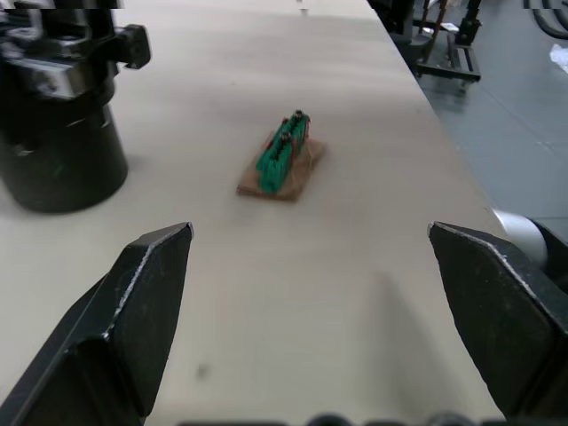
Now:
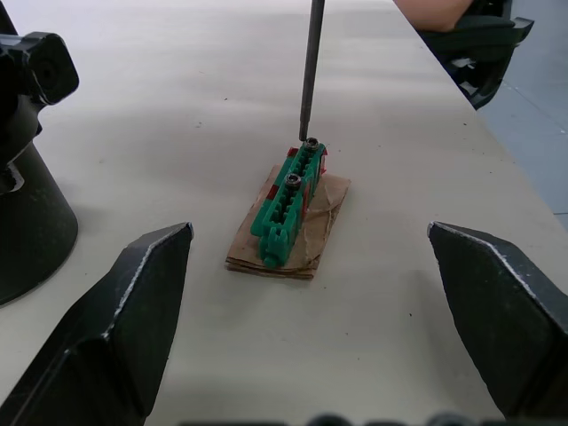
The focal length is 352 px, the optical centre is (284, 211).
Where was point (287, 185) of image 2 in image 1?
[280, 138]
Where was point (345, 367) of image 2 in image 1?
[315, 252]
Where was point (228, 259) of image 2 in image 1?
[237, 187]
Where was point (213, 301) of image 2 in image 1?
[227, 214]
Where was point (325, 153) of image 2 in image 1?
[308, 121]
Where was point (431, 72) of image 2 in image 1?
[399, 69]
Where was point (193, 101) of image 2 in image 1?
[206, 82]
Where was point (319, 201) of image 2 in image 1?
[303, 156]
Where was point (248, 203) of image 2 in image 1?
[251, 156]
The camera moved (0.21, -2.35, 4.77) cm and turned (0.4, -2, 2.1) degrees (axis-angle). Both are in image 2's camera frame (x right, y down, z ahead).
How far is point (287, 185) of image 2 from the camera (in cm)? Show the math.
Same point in image 1: (280, 138)
Lens distortion: small
Corrected for the turn = (280, 138) rotated by (-0.4, 2, -2.1) degrees = (290, 141)
Disparity in y = 141 − 185 = -44 px
Pixels from centre = 141 − 211 = -70 px
Depth = (focal length × move down − pixels from centre × move ahead) / disparity = (352 × (-2.35) − (-70) × 4.77) / (-44) = (-827.2 − (-333.9)) / (-44) = -493.3 / (-44) = 11.2 cm
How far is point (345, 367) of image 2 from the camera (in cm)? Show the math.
Same point in image 1: (315, 252)
Lens distortion: small
Corrected for the turn = (315, 252) rotated by (-0.4, 2, -2.1) degrees = (329, 253)
Disparity in y = 253 − 367 = -114 px
Pixels from centre = 253 − 211 = 42 px
Depth = (focal length × move down − pixels from centre × move ahead) / disparity = (352 × (-2.35) − 42 × 4.77) / (-114) = (-827.2 − 200.34) / (-114) = -1027.54 / (-114) = 9.0 cm
